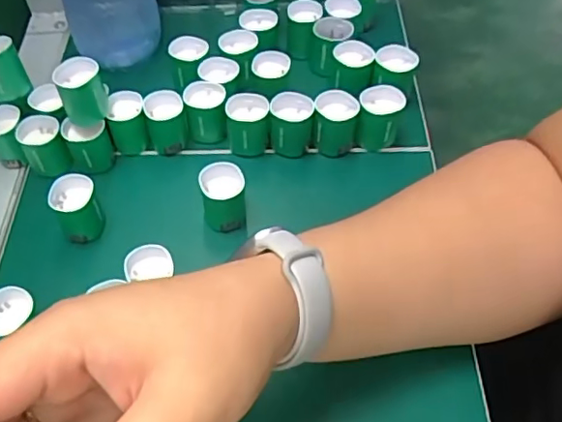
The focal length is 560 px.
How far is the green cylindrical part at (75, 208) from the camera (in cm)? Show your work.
Endpoints: (65, 174), (86, 243)
Physical span ~ 4.8 cm
Span in pixels = sqrt((86 - 65)**2 + (243 - 174)**2) = 72 px
Depth = focal length * physical span / span in pixels = 560 * 4.8 / 72 = 37.3 cm
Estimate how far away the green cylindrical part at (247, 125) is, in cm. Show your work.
Endpoints: (247, 92), (247, 157)
Physical span ~ 4.7 cm
Span in pixels = 157 - 92 = 65 px
Depth = focal length * physical span / span in pixels = 560 * 4.7 / 65 = 40.5 cm
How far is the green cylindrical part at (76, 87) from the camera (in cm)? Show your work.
Endpoints: (69, 58), (97, 123)
Physical span ~ 4.9 cm
Span in pixels = sqrt((97 - 69)**2 + (123 - 58)**2) = 71 px
Depth = focal length * physical span / span in pixels = 560 * 4.9 / 71 = 38.6 cm
